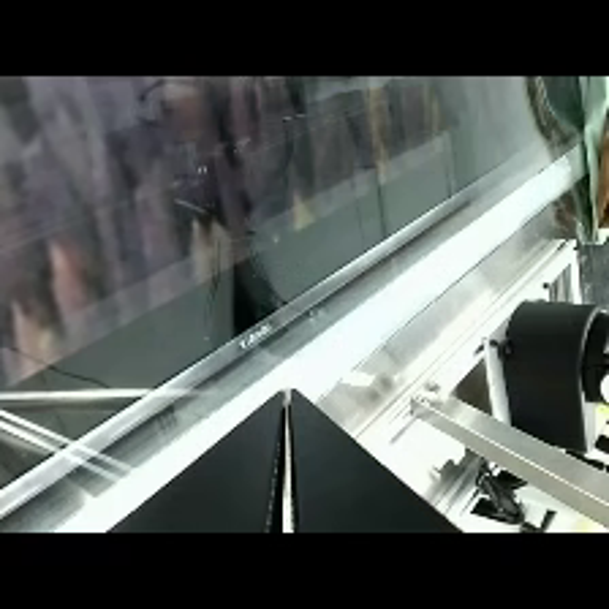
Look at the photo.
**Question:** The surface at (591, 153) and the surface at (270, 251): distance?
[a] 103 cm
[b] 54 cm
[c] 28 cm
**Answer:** b

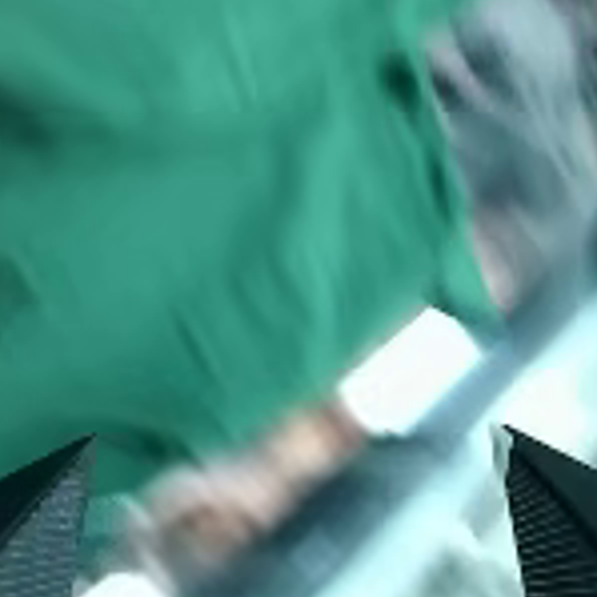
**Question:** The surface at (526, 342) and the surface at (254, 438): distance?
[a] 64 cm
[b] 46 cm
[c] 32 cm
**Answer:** c

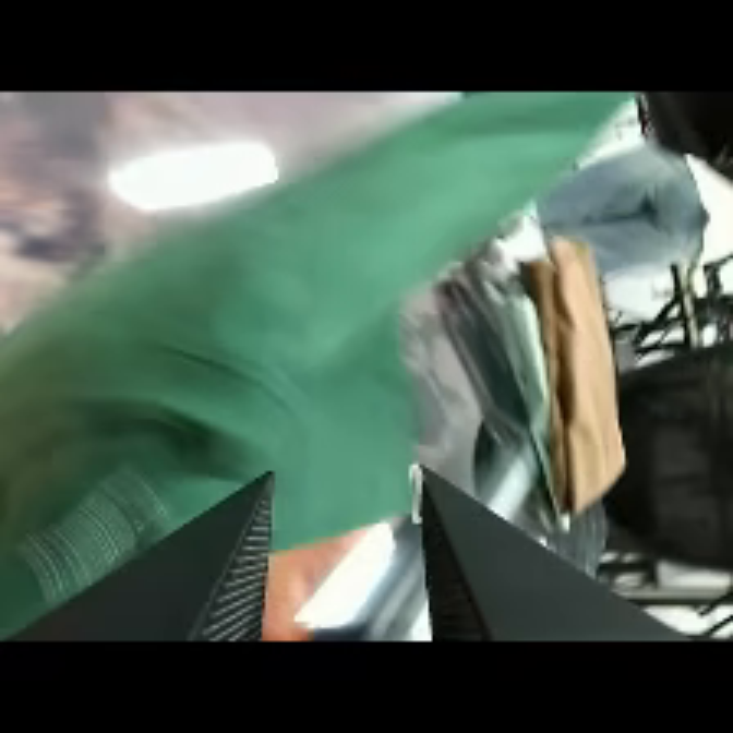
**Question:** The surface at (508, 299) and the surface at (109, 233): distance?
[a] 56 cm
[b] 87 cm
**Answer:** a

